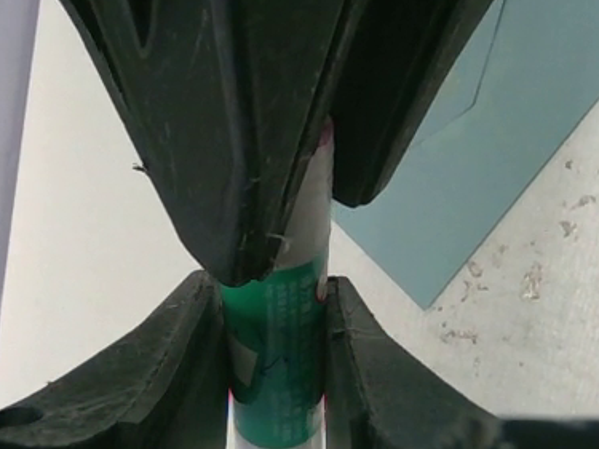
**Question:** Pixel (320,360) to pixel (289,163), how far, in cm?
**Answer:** 5.6 cm

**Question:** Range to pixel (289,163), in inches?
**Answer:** 3.4 in

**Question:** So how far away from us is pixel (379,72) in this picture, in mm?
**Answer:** 102 mm

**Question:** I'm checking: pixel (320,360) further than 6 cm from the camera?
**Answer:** Yep

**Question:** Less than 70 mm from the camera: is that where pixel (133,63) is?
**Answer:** Nope

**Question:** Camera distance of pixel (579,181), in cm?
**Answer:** 35.5 cm

